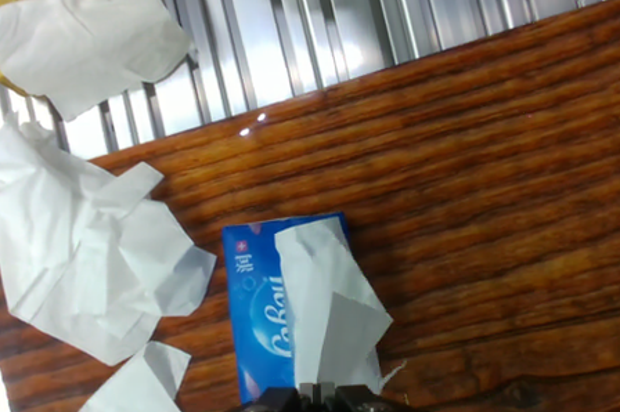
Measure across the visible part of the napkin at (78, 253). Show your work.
True span ≈ 13.8 cm
Edges: (40, 330), (118, 177)
Apparent span = sqrt((118 - 40)^2 + (330 - 177)^2) = 172 px
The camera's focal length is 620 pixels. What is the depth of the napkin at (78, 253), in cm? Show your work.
Distance from the camera = focal length * true span / apparent span = 620 * 13.8 / 172 = 49.7 cm
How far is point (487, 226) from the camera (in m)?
0.50
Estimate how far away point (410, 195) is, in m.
0.51
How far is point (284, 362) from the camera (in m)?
0.45
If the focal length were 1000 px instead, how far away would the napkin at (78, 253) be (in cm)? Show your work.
Distance from the camera = focal length * true span / apparent span = 1000 * 13.8 / 172 = 80.2 cm
